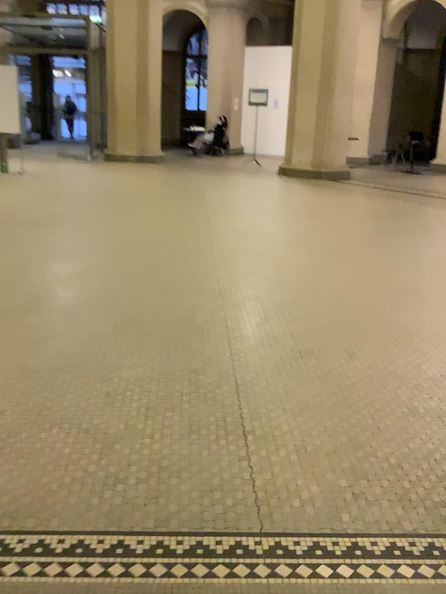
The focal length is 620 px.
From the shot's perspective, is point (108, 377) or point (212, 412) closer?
point (212, 412)

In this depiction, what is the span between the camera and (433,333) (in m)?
3.96

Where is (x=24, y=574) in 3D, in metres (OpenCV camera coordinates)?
(-0.58, 0.81, 1.84)

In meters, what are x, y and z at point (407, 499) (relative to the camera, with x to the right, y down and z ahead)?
(0.66, 0.72, 2.26)

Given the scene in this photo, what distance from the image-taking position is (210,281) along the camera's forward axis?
477 centimetres

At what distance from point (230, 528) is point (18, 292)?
2.81 metres

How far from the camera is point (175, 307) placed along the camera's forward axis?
13.7ft

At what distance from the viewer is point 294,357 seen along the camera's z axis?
3.50m

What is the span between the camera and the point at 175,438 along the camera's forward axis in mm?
2607

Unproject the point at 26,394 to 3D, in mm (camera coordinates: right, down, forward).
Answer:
(-922, 460, 2910)

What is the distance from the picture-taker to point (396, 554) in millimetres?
1980

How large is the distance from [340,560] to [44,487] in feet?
3.42

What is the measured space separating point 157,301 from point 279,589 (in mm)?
2642

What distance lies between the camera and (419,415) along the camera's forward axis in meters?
2.90

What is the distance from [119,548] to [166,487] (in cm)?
36

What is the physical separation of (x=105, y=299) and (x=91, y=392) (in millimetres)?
1403

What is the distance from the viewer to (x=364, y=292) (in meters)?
4.66

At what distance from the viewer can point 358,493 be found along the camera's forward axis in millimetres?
2284

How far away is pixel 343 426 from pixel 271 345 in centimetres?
96
